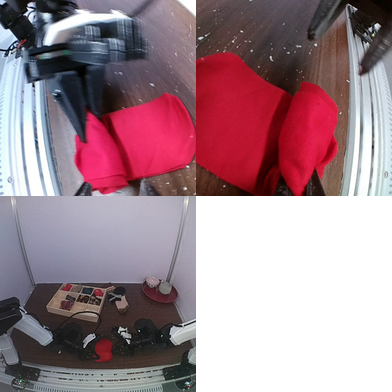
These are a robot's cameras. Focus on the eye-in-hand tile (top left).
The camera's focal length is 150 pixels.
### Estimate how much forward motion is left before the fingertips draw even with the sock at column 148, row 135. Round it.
7 cm

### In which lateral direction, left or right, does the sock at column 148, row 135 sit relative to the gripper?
right

